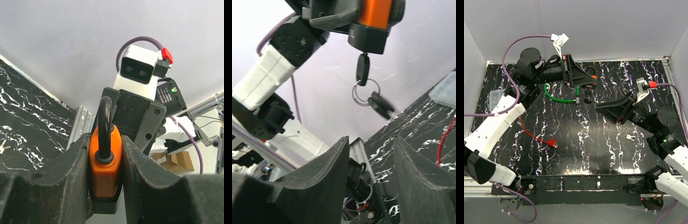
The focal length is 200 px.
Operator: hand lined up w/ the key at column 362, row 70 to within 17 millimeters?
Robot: No
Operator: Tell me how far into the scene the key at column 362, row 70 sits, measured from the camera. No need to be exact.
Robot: Looks like 149 millimeters.
